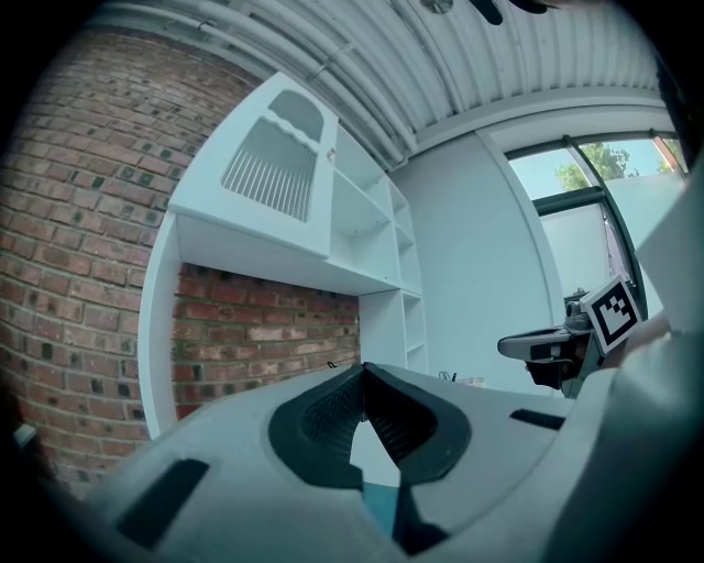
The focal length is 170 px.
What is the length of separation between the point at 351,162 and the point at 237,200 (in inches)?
27.62

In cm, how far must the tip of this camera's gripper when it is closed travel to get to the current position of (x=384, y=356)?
61.2

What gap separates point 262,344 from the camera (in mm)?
484

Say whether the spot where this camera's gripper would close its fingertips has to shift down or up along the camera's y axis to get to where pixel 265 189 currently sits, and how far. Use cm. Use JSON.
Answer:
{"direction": "up", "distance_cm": 22.0}

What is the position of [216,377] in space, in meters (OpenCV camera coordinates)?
(-0.400, 0.278, 0.350)

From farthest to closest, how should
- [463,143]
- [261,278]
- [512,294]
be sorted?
[463,143] > [512,294] > [261,278]

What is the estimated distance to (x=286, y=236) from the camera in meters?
0.278

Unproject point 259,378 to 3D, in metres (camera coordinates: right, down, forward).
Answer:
(-0.315, 0.317, 0.445)

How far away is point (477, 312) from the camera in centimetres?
89.2

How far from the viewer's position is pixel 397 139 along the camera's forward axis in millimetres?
1314

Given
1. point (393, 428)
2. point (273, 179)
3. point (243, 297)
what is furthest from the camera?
point (243, 297)

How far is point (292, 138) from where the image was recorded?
323mm

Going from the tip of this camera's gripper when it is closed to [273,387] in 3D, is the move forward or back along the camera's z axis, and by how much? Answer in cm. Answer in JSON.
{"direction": "back", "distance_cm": 3.5}

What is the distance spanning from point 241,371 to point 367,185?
1024mm

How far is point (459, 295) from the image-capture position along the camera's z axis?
98.7cm

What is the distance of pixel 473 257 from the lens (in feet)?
3.188

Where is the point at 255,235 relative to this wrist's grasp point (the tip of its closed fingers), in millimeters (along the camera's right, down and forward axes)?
(-174, -127, 134)

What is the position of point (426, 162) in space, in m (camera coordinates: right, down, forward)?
(0.670, -1.148, 1.346)

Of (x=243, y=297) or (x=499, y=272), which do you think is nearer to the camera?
(x=243, y=297)

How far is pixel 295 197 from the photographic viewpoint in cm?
31.2

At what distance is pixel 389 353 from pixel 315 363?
30.6 centimetres

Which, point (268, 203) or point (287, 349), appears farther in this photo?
point (287, 349)

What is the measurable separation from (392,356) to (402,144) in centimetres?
170.2

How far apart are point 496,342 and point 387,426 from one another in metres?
1.115

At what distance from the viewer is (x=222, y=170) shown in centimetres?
19.5

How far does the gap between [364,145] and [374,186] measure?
28.66 inches

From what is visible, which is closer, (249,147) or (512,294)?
(249,147)
